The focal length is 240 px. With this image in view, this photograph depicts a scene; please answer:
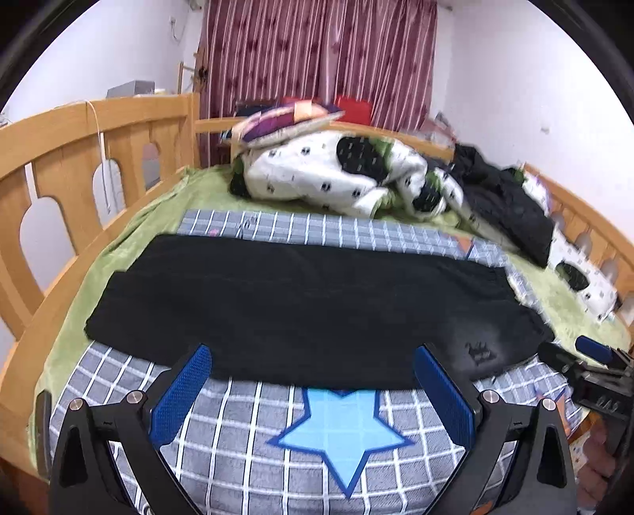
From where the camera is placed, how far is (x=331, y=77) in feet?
5.561

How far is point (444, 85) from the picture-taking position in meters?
1.735

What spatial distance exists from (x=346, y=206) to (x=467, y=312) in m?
0.453

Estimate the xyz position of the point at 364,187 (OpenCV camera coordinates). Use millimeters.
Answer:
(151, -256, 668)

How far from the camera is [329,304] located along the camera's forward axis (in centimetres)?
39.9

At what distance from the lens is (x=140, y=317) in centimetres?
32.0

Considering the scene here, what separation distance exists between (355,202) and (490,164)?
0.829m

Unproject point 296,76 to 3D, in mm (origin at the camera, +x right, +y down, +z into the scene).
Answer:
(-151, -1834, 1689)

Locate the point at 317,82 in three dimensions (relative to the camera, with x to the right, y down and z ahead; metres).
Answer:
(0.039, -1.793, 1.752)

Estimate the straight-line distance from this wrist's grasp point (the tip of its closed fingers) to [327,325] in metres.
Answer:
0.232

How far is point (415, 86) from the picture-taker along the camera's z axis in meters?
1.779

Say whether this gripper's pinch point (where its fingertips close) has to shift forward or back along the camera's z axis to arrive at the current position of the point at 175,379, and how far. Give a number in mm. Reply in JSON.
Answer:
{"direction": "back", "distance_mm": 56}

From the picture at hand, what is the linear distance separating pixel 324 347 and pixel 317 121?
686 millimetres

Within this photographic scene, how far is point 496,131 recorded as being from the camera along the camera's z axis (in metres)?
1.277

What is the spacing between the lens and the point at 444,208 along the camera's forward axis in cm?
79.7

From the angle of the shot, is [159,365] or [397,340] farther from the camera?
[397,340]

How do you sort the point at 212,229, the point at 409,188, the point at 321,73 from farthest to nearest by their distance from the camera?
1. the point at 321,73
2. the point at 409,188
3. the point at 212,229

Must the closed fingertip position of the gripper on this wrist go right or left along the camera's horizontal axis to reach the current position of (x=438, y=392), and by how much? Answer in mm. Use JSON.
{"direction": "right", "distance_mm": 51}

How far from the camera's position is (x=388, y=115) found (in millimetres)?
2010

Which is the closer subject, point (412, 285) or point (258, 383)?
point (258, 383)

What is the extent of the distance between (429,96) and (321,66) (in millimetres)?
1173

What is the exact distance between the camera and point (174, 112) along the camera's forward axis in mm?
670

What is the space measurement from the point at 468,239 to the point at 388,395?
0.612 m

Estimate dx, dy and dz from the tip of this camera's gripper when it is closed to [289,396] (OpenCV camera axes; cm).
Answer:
(-2.9, 11.8, 15.0)

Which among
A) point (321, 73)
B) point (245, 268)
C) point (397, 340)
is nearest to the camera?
point (397, 340)

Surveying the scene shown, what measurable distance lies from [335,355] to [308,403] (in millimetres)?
77

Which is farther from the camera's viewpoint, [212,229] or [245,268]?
[212,229]
